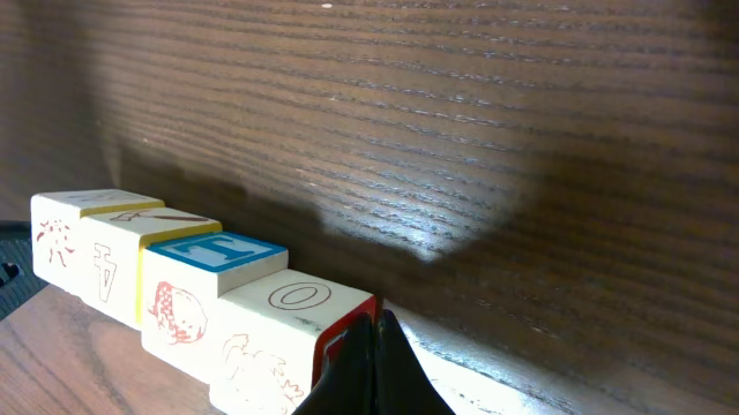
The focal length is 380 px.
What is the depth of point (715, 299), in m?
0.08
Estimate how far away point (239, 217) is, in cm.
13.2
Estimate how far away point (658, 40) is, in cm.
7.8
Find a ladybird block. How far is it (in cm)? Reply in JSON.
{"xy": [199, 265], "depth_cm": 9.9}
